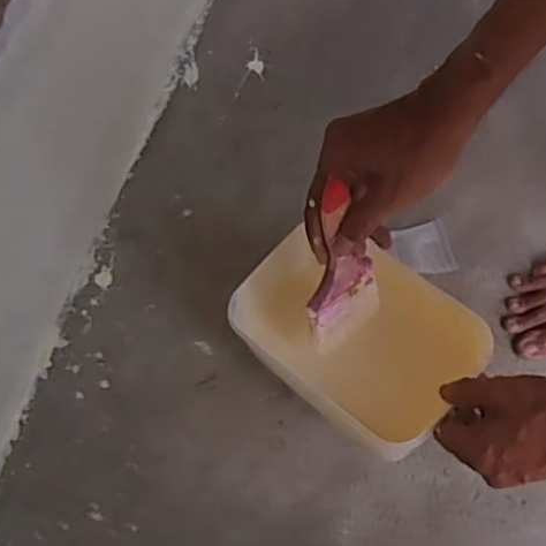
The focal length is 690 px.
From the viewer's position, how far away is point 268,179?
741mm

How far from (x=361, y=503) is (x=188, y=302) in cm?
26.1

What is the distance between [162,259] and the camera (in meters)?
0.702

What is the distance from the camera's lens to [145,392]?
0.674 meters

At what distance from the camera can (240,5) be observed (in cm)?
78.0

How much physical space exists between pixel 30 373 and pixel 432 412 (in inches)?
14.84

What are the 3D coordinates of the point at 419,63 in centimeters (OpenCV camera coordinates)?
(16.4, -23.3, 78.2)

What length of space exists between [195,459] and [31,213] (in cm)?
27.8

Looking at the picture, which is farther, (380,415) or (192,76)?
(192,76)

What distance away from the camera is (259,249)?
715 mm

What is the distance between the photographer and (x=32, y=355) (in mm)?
654

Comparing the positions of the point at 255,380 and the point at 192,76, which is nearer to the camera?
the point at 255,380

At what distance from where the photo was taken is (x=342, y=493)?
25.89 inches

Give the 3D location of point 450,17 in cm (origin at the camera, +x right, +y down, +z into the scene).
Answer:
(20.2, -29.0, 79.9)

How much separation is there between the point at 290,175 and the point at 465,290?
0.220 metres

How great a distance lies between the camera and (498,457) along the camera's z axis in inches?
17.78

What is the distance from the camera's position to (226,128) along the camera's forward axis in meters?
0.750

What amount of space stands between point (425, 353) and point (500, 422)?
0.161 metres

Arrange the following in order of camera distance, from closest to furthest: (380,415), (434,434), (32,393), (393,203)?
1. (393,203)
2. (434,434)
3. (380,415)
4. (32,393)

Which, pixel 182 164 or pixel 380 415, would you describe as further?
pixel 182 164

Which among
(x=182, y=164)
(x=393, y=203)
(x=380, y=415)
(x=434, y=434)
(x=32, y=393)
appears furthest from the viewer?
(x=182, y=164)

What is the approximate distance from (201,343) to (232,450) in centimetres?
11.0

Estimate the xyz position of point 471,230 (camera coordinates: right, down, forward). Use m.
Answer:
(0.219, -0.046, 0.765)
